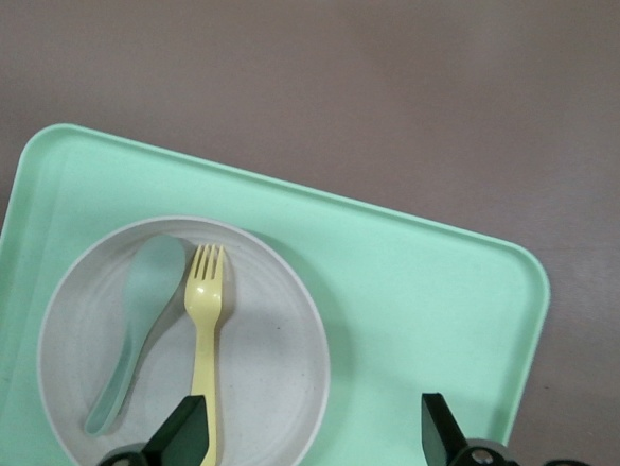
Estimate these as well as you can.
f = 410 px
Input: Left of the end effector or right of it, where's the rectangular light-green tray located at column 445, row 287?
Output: right
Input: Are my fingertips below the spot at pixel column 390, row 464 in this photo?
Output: no
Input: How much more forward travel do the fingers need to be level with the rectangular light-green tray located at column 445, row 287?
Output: 4.6 inches
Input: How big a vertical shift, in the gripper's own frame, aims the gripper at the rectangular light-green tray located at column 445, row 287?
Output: 1.0 inches up
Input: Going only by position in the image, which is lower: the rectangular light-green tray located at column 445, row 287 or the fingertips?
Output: the fingertips
